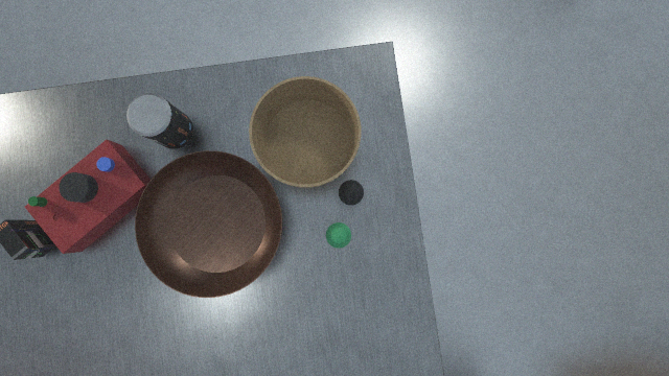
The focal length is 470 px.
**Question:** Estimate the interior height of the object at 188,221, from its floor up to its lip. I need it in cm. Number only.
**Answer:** 5.3

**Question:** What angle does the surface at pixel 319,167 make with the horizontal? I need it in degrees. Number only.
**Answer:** 0

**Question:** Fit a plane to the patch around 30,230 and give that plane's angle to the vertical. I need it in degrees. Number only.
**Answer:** 0

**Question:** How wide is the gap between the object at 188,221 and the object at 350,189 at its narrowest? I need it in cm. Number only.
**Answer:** 9.9

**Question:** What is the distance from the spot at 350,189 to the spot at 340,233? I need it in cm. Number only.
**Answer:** 7.3

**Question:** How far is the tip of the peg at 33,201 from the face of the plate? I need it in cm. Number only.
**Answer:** 2.5

